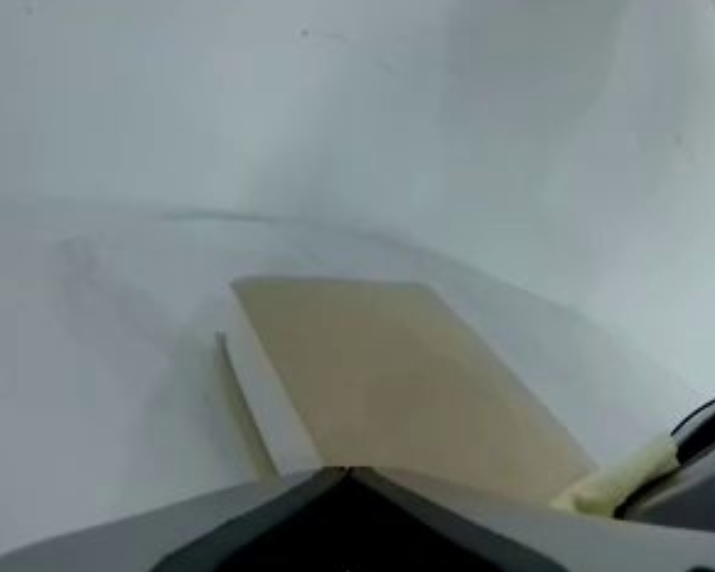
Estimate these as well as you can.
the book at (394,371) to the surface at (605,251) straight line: 20.1 inches.
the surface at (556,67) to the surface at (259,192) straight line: 14.7 inches.
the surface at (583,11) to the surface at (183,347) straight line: 20.3 inches.
